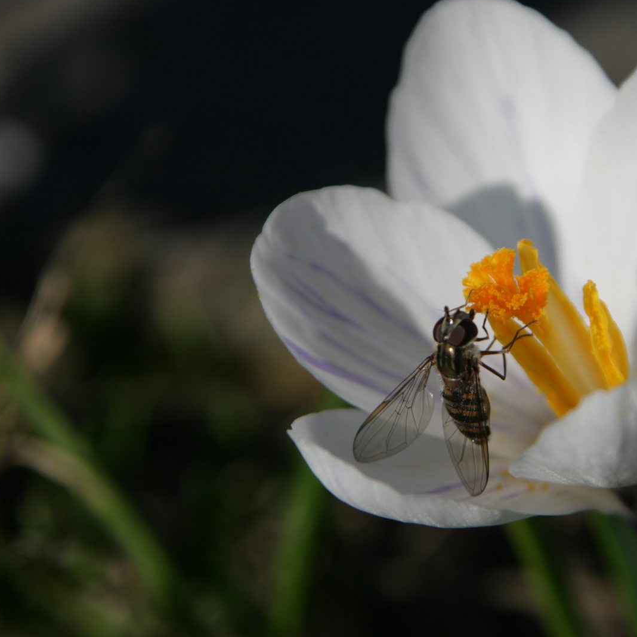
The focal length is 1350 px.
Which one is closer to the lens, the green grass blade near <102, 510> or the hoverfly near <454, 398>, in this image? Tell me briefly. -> Looks like the hoverfly.
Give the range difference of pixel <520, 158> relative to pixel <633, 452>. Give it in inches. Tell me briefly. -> Looks like 0.9 inches.
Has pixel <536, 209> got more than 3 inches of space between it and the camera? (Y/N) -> Y.
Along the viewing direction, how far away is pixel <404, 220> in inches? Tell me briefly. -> The camera is 3.9 inches from pixel <404, 220>.
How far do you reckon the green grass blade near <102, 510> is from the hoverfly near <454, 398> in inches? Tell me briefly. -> Around 1.5 inches.
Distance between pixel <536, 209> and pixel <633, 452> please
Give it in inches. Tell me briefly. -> 1.1 inches or so.
